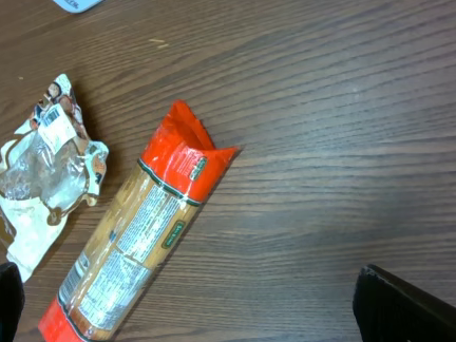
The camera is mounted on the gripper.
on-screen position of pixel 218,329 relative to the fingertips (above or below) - below
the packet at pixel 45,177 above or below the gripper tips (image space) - above
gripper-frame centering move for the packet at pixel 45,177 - left: 167 mm, down: 118 mm
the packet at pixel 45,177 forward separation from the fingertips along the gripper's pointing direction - 281 mm
